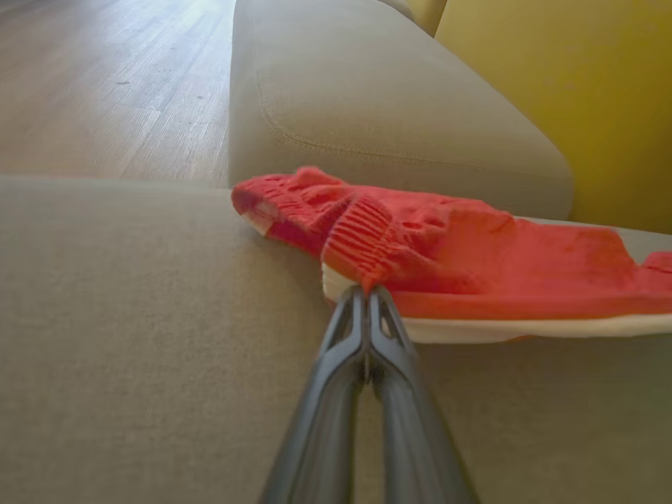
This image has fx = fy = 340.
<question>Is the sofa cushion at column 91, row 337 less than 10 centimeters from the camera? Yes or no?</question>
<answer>no</answer>
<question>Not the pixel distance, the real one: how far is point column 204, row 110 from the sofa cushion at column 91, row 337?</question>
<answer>about 111.9 centimeters</answer>
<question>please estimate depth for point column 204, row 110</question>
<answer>about 111.7 centimeters</answer>
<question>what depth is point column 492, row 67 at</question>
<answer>about 90.8 centimeters</answer>
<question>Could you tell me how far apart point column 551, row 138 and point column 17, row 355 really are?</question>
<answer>about 82.9 centimeters</answer>
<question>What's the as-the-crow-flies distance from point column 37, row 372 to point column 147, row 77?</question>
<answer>about 133.6 centimeters</answer>
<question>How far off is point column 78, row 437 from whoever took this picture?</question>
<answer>about 12.4 centimeters</answer>
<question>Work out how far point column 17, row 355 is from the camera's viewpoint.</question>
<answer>about 14.3 centimeters</answer>
